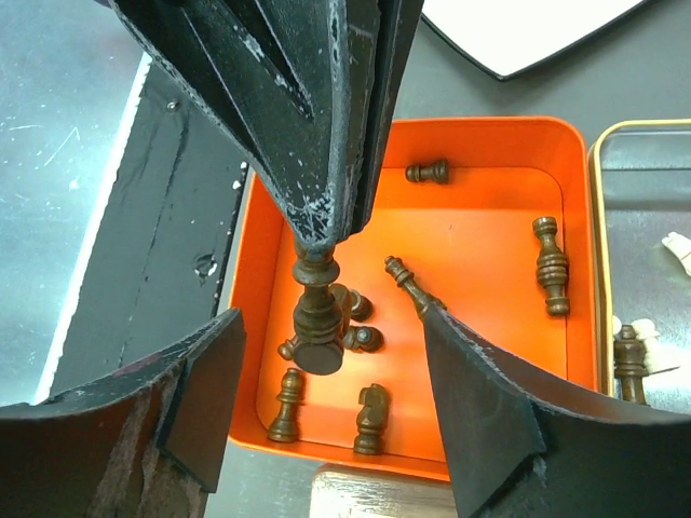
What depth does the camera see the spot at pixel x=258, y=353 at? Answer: about 27.2 centimeters
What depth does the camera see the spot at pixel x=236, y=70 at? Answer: about 9.9 centimeters
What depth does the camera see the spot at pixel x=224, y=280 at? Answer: about 30.4 centimeters
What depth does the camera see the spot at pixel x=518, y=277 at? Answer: about 25.5 centimeters
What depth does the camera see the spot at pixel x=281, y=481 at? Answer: about 25.5 centimeters
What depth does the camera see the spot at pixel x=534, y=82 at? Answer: about 29.0 centimeters
